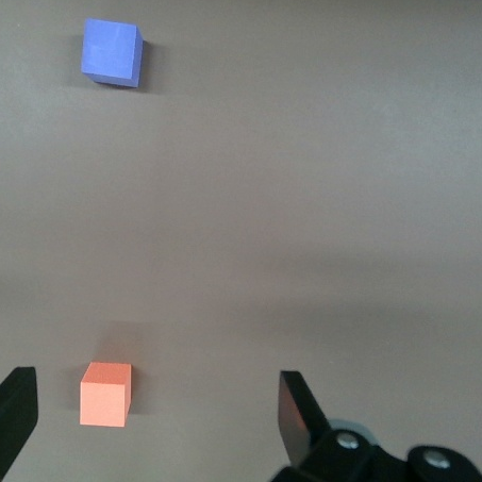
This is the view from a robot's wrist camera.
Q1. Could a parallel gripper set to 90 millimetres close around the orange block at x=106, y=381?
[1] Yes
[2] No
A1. [1]

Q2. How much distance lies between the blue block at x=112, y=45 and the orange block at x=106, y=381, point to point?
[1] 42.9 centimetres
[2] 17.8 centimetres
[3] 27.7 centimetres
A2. [1]

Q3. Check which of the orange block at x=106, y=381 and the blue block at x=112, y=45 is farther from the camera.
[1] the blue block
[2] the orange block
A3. [2]

